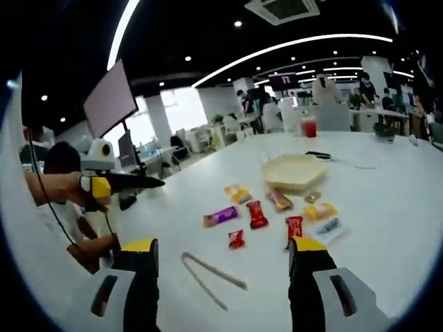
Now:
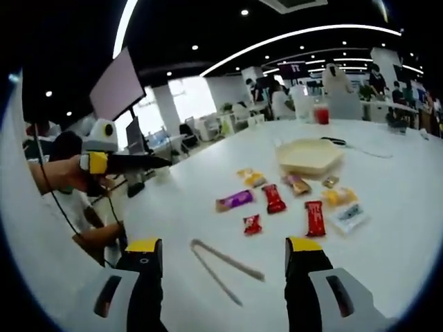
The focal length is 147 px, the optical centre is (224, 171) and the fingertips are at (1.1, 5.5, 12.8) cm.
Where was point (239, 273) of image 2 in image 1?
[224, 282]
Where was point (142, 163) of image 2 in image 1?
[137, 182]
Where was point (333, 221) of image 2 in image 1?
[312, 235]
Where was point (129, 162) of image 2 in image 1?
[126, 181]
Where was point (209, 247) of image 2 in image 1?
[198, 260]
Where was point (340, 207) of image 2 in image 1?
[320, 221]
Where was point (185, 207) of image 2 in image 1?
[175, 222]
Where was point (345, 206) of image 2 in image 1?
[325, 220]
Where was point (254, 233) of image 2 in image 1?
[238, 247]
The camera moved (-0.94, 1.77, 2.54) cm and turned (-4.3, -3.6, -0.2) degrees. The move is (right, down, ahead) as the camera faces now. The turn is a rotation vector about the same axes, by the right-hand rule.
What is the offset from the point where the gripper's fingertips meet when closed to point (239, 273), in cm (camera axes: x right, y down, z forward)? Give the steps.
Match in image 1: (224, 282)
Lens distortion: too large to triangulate
Depth by eye ≈ 17.0 cm
Right of the camera ≈ 2.1 cm
Down from the camera ≈ 14.4 cm
From the fingertips = (right, down, depth) − fingertips = (2.1, 14.4, 17.0) − (1.1, 5.5, 12.8) = (1.0, 8.9, 4.2) cm
Between the fingers? no
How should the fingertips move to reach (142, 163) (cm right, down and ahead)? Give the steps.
Match in image 1: (137, 182)
Lens distortion: too large to triangulate
Depth by eye ≈ 25.2 cm
Right of the camera ≈ -15.9 cm
Down from the camera ≈ -1.6 cm
From the fingertips = (right, down, depth) − fingertips = (-15.9, -1.6, 25.2) − (1.1, 5.5, 12.8) = (-17.0, -7.1, 12.4) cm
Between the fingers? no
